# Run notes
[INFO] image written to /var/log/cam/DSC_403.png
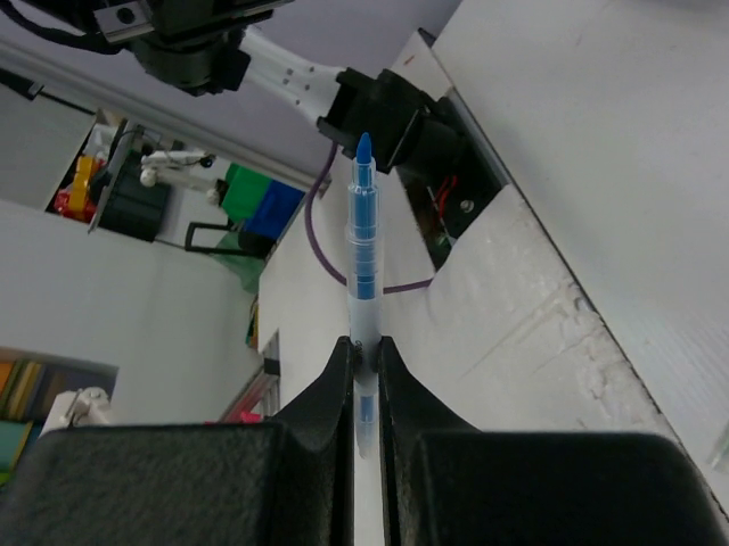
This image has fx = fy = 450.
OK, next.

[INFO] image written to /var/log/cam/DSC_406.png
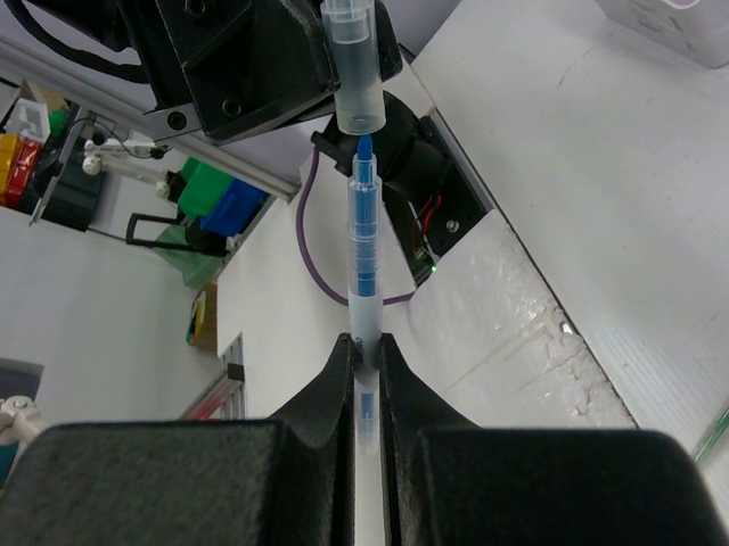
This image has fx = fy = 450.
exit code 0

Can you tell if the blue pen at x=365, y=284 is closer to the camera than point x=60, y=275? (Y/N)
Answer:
Y.
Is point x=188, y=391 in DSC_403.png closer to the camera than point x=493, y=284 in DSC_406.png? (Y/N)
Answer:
N.
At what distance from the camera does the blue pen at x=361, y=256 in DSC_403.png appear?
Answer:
0.12 m.
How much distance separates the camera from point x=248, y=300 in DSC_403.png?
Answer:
2.95 m.
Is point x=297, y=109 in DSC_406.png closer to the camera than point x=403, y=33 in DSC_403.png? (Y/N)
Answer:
Y.
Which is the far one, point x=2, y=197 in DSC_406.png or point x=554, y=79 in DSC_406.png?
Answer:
Point x=2, y=197 in DSC_406.png.
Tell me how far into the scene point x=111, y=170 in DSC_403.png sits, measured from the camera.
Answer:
0.85 m.
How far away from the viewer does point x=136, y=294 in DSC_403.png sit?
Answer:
2.63 m.
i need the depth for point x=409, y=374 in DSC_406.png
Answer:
0.10 m.
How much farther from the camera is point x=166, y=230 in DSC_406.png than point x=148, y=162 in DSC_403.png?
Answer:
1.13 m.
